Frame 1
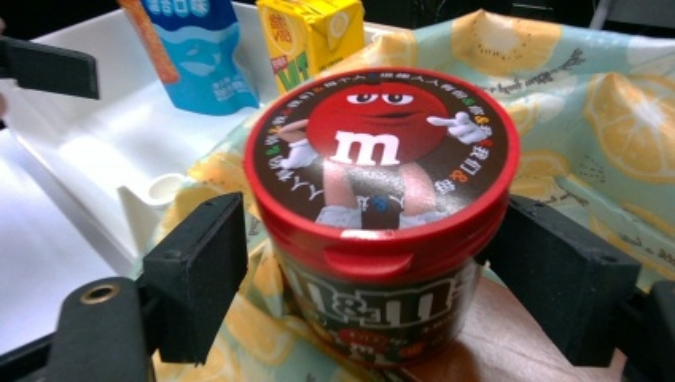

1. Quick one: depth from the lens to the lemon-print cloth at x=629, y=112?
About 12.8 centimetres.
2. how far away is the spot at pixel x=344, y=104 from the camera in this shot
About 7.5 centimetres.
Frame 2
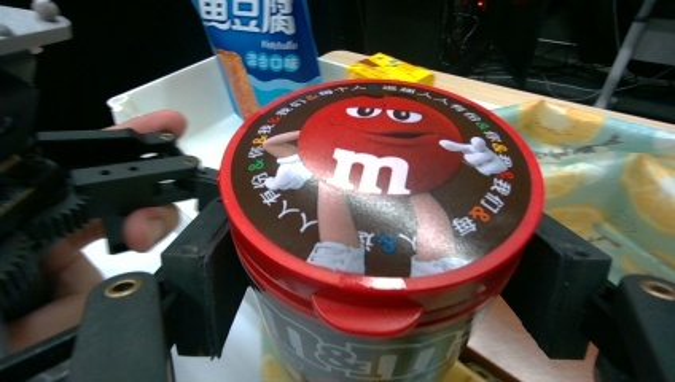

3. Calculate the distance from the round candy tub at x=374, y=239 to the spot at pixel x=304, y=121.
About 3.7 centimetres.
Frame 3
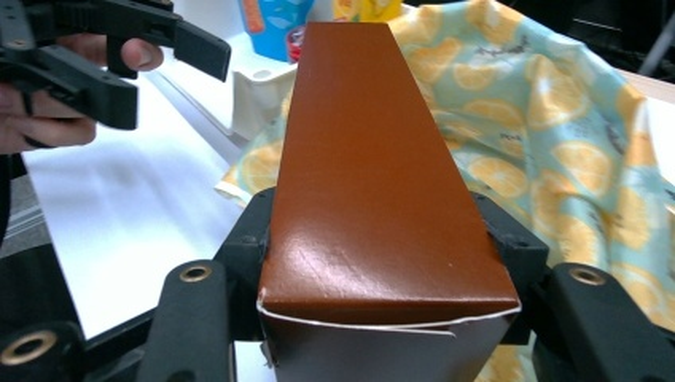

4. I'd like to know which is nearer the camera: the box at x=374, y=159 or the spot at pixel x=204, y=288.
The spot at pixel x=204, y=288.
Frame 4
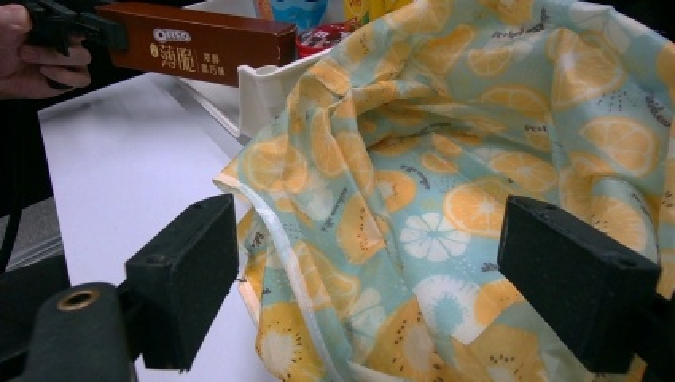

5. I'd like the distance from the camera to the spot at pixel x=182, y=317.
About 6.8 centimetres.
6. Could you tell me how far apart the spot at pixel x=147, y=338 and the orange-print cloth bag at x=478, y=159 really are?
About 24.3 centimetres.
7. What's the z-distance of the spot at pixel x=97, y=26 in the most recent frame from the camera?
About 32.8 centimetres.
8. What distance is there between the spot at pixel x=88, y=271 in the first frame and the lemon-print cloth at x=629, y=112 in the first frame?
About 29.6 centimetres.
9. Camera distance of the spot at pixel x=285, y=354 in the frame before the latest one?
About 6.9 centimetres.
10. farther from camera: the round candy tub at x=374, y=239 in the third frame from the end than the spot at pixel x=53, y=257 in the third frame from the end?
No.
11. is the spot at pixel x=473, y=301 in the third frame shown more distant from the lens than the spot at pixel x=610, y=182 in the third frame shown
No.
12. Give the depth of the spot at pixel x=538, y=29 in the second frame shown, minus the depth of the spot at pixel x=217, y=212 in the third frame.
109.4 centimetres.
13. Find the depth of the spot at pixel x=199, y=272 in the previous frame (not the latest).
About 6.7 centimetres.
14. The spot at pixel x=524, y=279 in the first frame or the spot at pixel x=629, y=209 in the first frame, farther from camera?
The spot at pixel x=629, y=209 in the first frame.
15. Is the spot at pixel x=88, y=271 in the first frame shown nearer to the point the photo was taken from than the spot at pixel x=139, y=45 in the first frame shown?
Yes.
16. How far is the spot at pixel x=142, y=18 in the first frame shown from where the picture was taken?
About 29.3 centimetres.
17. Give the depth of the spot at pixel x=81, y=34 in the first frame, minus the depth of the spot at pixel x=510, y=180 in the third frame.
5.5 centimetres.
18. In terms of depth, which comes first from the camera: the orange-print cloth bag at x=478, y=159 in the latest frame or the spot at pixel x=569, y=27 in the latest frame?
The spot at pixel x=569, y=27 in the latest frame.
